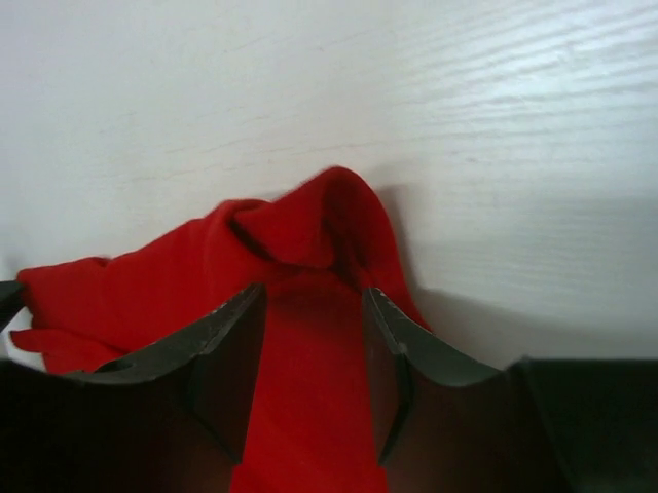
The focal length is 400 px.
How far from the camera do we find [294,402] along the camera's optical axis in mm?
187

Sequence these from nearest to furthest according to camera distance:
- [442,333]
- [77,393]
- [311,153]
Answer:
1. [77,393]
2. [442,333]
3. [311,153]

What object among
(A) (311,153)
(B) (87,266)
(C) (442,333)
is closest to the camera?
(C) (442,333)

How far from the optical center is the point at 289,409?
188 millimetres

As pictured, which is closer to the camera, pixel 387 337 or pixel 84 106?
pixel 387 337

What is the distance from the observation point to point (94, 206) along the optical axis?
1.236 ft

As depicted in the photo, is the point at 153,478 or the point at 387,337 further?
the point at 387,337

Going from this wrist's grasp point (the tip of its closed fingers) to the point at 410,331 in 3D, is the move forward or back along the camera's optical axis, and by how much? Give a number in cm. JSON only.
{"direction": "back", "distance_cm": 5.1}

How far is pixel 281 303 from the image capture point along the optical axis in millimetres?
182

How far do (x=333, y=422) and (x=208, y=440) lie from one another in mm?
109

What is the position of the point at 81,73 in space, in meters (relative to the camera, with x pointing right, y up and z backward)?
(-0.212, 0.154, -0.341)

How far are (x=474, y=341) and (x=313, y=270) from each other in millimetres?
73

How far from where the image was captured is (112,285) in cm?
31.8

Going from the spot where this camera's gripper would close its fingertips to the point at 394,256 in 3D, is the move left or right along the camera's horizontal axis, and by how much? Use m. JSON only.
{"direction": "right", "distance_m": 0.033}

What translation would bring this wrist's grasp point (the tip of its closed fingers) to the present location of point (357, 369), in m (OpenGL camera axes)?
(0.019, -0.035, -0.027)

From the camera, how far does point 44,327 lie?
45.1cm

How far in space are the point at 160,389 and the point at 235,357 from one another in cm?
4.9

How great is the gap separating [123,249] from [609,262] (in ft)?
1.146

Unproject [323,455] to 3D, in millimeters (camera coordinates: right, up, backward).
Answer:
(-3, -95, -187)

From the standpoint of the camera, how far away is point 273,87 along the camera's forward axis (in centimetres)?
20.3

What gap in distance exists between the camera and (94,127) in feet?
1.136

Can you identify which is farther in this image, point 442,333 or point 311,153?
point 311,153

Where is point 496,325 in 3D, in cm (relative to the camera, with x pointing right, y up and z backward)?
(6.3, -2.8, -15.2)

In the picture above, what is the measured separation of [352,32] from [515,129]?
0.081m

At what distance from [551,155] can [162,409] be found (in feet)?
0.435

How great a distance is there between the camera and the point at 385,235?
0.163 metres

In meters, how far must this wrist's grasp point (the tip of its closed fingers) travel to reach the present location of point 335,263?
0.032
